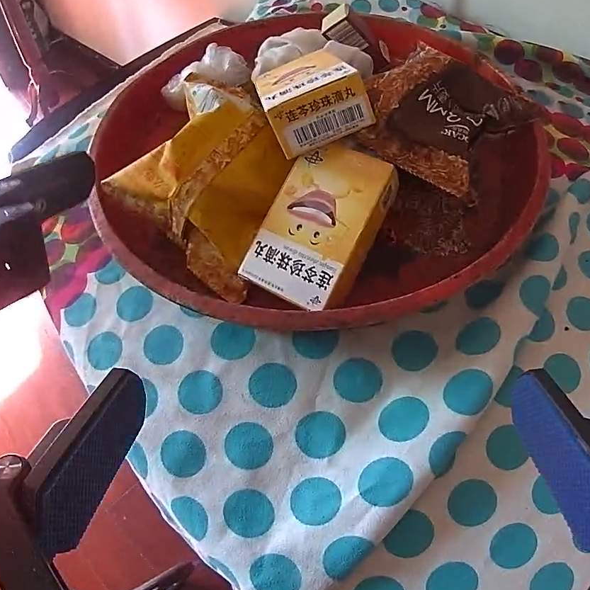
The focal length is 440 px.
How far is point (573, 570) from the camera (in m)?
0.145
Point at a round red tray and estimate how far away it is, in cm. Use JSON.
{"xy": [398, 281], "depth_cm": 24.6}
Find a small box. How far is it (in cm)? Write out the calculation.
Location: (319, 230)
Edge pixels: (285, 299), (358, 152)
Span in pixels = √((358 - 285)² + (299 - 152)²) = 164 px
Real span ≈ 8.3 cm
Distance = focal length · real span / span in pixels = 440 · 8.3 / 164 = 22.3 cm
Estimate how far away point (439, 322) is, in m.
0.230
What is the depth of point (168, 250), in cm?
26.2
